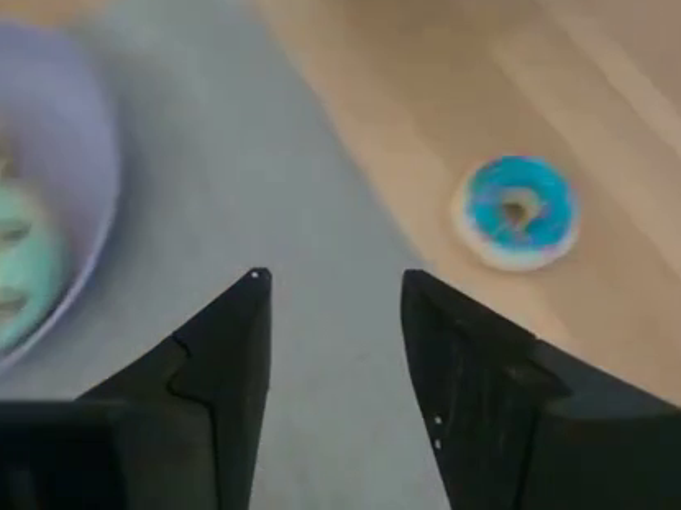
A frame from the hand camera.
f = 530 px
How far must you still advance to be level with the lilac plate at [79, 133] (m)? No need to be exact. Roughly 0.18m ahead of the tips.
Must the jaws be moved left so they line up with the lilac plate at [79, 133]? yep
